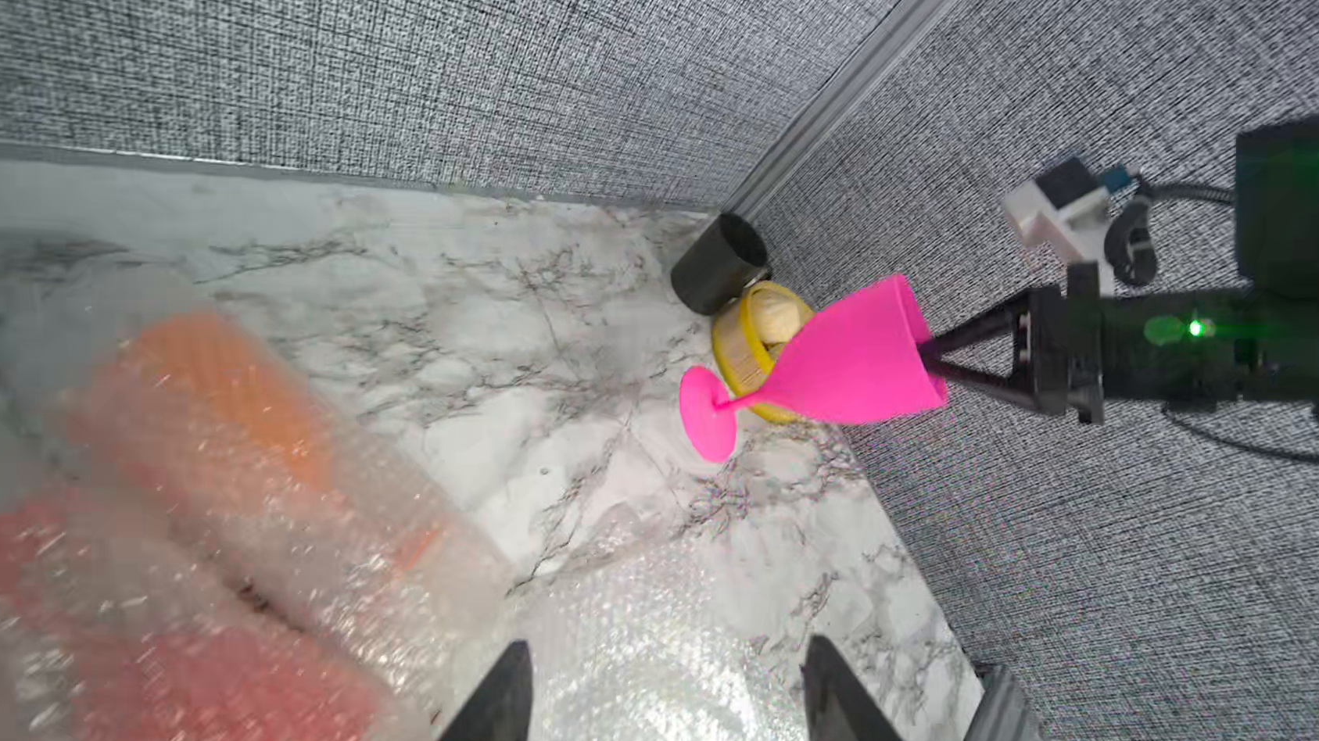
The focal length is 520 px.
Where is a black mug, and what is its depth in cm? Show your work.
Position in the image: (720, 270)
Edges: (685, 305), (758, 232)
Size in the image = sqrt((758 - 685)^2 + (305 - 232)^2) = 103 px
True size ≈ 12.2 cm
Distance from the camera = focal length * true size / size in the image = 520 * 12.2 / 103 = 61.6 cm
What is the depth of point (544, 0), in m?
0.456
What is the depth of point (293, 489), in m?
0.257
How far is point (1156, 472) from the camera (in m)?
0.554
